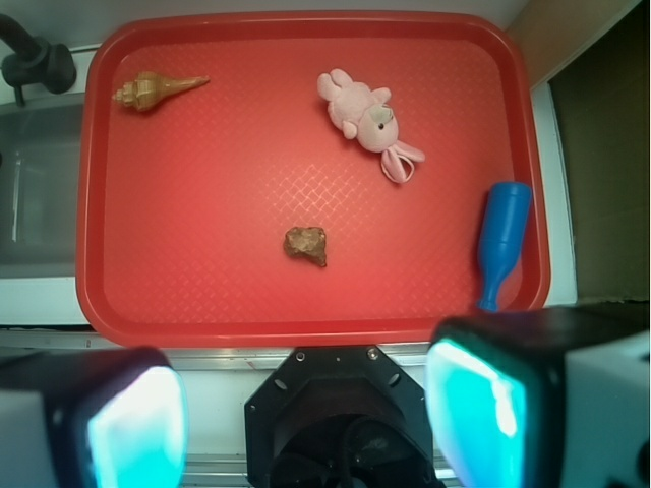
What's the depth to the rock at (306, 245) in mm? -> I'd say 285 mm.
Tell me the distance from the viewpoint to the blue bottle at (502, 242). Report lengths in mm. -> About 276 mm.
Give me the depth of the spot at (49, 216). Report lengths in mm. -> Somewhere near 309 mm.
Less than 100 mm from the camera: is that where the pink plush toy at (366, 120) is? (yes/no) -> No
